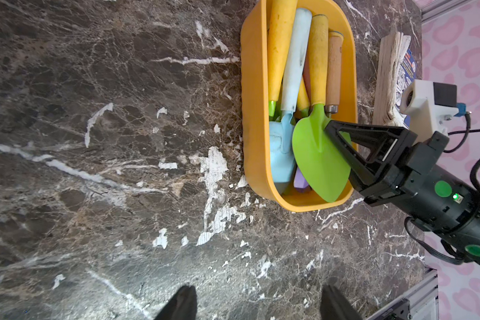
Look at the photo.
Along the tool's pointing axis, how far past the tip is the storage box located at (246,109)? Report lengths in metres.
I'd say 0.203 m.
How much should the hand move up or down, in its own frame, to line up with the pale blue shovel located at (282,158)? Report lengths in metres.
You'd move 0.020 m down.
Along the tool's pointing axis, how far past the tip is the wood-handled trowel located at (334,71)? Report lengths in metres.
I'd say 0.242 m.
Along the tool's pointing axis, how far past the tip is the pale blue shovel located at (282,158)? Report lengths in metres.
I'd say 0.181 m.
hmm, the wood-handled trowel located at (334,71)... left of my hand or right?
Right.
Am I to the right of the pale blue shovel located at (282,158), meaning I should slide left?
no
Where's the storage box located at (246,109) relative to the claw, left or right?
That's left.
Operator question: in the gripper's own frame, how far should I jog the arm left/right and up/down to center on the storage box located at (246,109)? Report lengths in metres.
Move the gripper 0.014 m left and 0.029 m up.
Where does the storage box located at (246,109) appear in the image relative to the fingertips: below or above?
In the image, the storage box located at (246,109) is above the fingertips.
